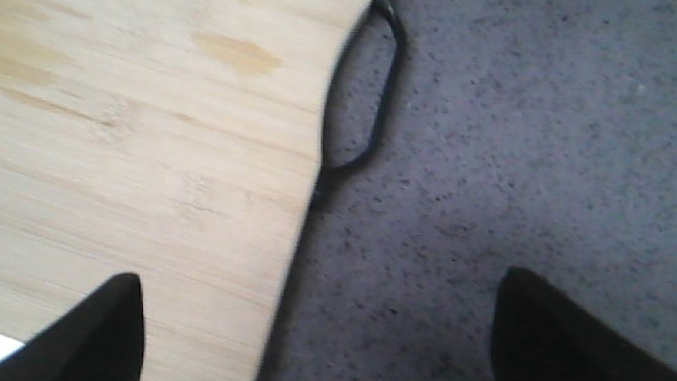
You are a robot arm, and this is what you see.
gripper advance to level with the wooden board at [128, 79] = 14.4 centimetres.
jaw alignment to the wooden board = 8.0 centimetres left, 1.1 centimetres up.
